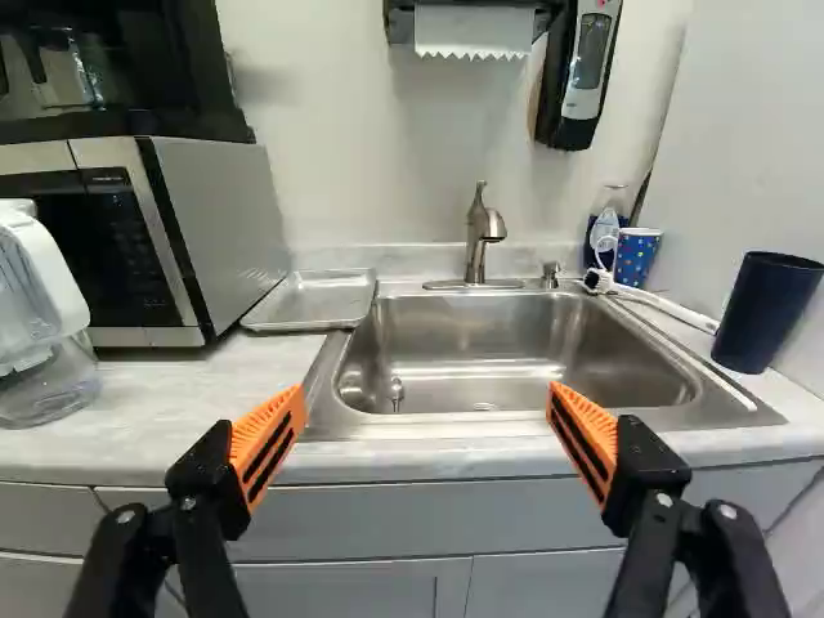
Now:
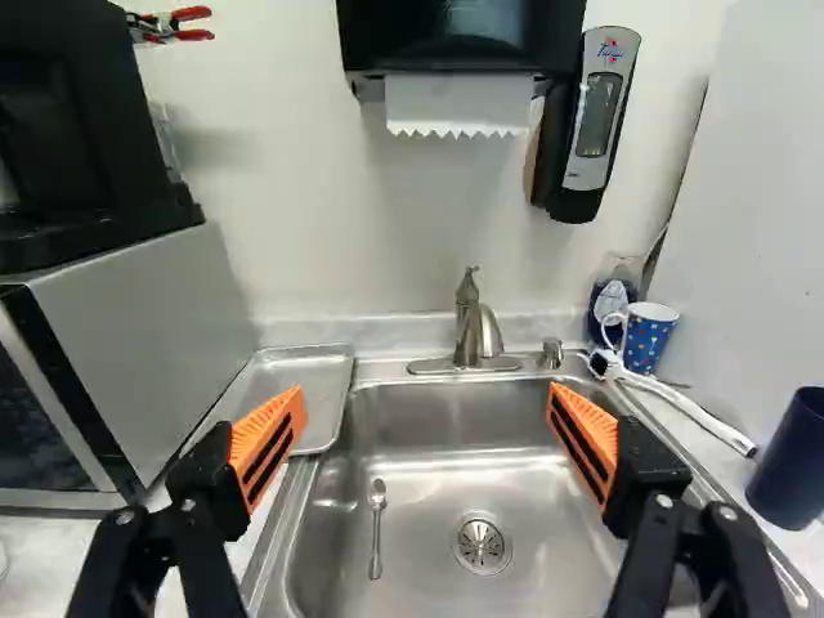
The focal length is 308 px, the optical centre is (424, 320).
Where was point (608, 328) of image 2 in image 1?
[601, 254]
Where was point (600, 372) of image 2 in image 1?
[593, 286]
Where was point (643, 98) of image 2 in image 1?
[632, 44]
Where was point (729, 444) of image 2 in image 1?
[702, 330]
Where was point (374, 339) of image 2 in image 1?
[393, 265]
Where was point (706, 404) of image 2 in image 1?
[682, 301]
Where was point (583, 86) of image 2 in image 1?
[578, 26]
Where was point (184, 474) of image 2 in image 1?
on the gripper
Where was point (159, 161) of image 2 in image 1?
[227, 79]
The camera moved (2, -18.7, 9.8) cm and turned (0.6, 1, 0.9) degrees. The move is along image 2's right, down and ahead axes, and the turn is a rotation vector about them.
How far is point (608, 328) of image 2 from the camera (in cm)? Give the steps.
Same point in image 1: (601, 254)
Lens distortion: small
Without the rotation = (601, 254) rotated by (-0.6, -1, -0.9) degrees = (593, 255)
Disparity in y = 255 − 328 = -73 px
Pixels from centre = 255 − 320 = -65 px
Depth = (focal length × move down − pixels from centre × move ahead) / disparity = (308 × (-18.7) − (-65) × 9.8) / (-73) = (-5759.6 − (-637)) / (-73) = -5122.6 / (-73) = 70.2 cm
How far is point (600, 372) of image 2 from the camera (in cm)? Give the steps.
Same point in image 1: (593, 286)
Lens distortion: small
Without the rotation = (593, 286) rotated by (-0.6, -1, -0.9) degrees = (585, 287)
Disparity in y = 287 − 372 = -85 px
Pixels from centre = 287 − 320 = -33 px
Depth = (focal length × move down − pixels from centre × move ahead) / disparity = (308 × (-18.7) − (-33) × 9.8) / (-85) = (-5759.6 − (-323.4)) / (-85) = -5436.2 / (-85) = 64.0 cm
